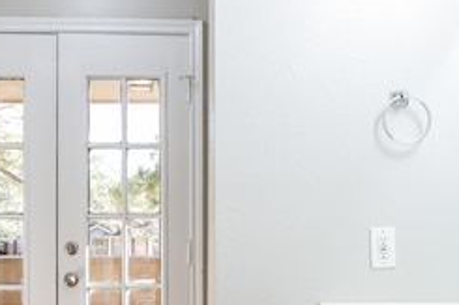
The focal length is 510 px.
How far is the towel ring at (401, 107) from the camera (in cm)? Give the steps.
Edges: (417, 97), (392, 146)
Physical span ≈ 17.4 cm
Apparent span = √((417 - 392)² + (146 - 97)²) = 55 px
Distance from the camera = focal length · physical span / apparent span = 510 · 17.4 / 55 = 161.3 cm
